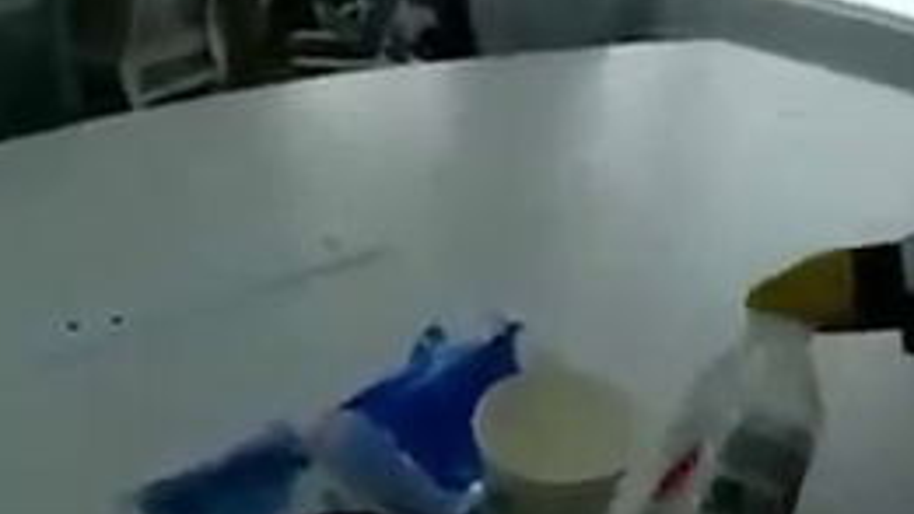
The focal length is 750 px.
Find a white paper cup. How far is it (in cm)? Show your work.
Position in the image: (555, 424)
Edges: (488, 486), (618, 486)
Apparent size = 618 - 488 = 130 px
Actual size: about 5.3 cm
Distance = focal length * actual size / apparent size = 750 * 5.3 / 130 = 30.6 cm
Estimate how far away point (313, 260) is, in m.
0.55
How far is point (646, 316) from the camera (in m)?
0.51
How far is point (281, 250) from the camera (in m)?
0.57
